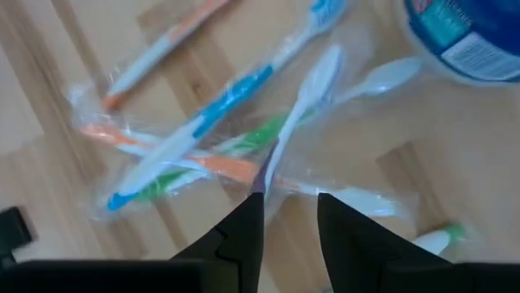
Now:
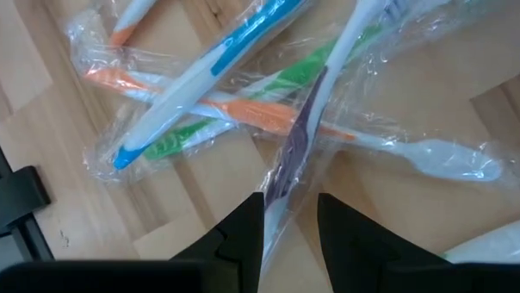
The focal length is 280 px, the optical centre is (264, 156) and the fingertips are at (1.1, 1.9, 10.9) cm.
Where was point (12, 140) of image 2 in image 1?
out of view
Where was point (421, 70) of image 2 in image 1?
[343, 139]
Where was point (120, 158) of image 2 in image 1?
[114, 201]
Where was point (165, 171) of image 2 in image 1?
[148, 211]
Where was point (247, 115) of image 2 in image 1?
[220, 167]
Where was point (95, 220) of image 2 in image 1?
[79, 253]
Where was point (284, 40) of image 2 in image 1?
[247, 112]
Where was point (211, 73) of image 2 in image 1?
[193, 136]
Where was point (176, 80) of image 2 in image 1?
[166, 140]
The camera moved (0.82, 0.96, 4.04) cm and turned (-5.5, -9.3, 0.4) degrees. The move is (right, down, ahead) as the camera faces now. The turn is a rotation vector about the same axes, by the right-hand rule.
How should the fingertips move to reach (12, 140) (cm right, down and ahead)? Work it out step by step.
Same point in image 1: out of view, so can't triangulate
Depth by eye ≈ 16.6 cm
Right of the camera ≈ -15.1 cm
Down from the camera ≈ -0.9 cm
Offset = (right, down, depth) - fingertips = (-15.1, -0.9, 16.6) - (1.1, 1.9, 10.9) = (-16.2, -2.8, 5.7) cm
Between the fingers? no
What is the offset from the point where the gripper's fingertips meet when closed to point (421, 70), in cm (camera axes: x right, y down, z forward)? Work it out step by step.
Same point in image 1: (343, 139)
Lens distortion: small
Corrected for the turn = (343, 139) rotated by (5.5, 9.3, -0.4) degrees = (396, 109)
Shift in y = 109 - 70 = 39 px
Pixels from centre = 109 - 156 = -47 px
Depth = (focal length × move down - pixels from centre × move ahead) / shift = (280 × 0.96 - (-47) × 4.04) / 39 = (268.8 - (-189.88)) / 39 = 458.68 / 39 = 11.8 cm
Right of the camera = (x - centre x) × depth / focal length = (421 - 264) × 11.8 / 280 = 6.6 cm
Down from the camera = (y - centre y) × depth / focal length = (70 - 156) × 11.8 / 280 = -3.6 cm
Offset = (right, down, depth) - fingertips = (6.6, -3.6, 11.8) - (1.1, 1.9, 10.9) = (5.5, -5.5, 0.9) cm
Between the fingers? no
